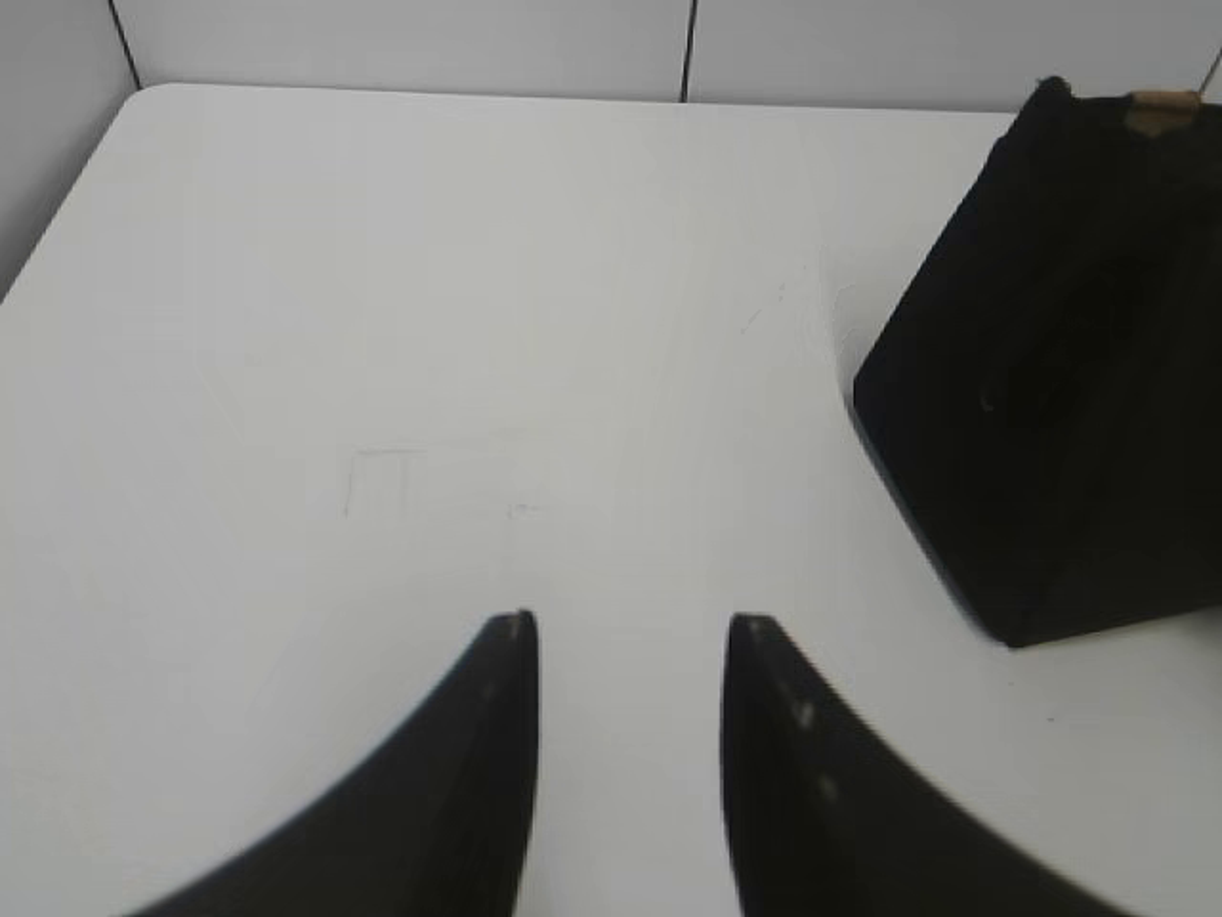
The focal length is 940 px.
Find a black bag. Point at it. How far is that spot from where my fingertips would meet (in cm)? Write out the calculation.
Where the fingertips would meet: pixel (629, 674), depth ≈ 12.0 cm
Black bag: pixel (1037, 390), depth ≈ 37.7 cm
Ahead = object depth - fingertip depth = 37.7 - 12.0 = 25.7 cm
Right of the fingertips ≈ 16.8 cm
Down from the fingertips ≈ -4.6 cm
Total distance = √(ahead² + right² + down²) = √(25.7² + 16.8² + (-4.6)²) = 31.0 cm
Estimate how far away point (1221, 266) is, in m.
0.32
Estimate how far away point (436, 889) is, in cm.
6.5
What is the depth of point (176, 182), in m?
0.61
